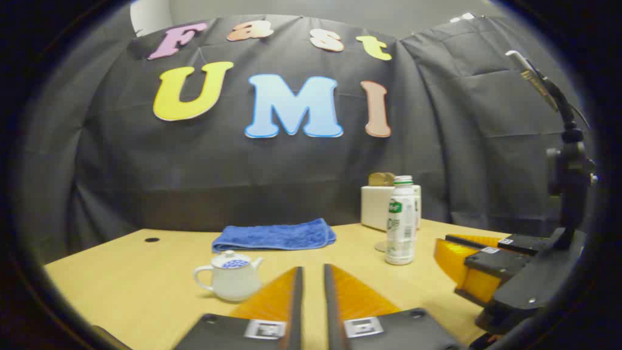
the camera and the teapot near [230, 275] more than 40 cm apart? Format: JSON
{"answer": false}
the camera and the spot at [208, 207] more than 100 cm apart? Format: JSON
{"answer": false}
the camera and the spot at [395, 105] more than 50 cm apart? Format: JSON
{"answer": true}
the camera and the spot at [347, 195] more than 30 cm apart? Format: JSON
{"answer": true}
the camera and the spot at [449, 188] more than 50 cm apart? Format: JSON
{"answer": true}
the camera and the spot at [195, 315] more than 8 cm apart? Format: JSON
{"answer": true}
